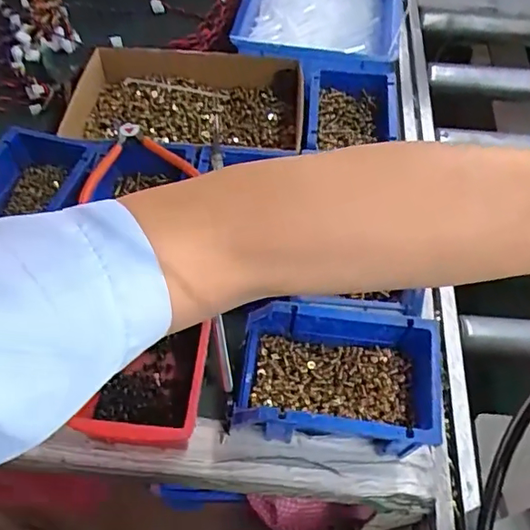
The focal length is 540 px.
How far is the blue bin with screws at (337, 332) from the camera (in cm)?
45.3
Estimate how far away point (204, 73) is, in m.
0.641
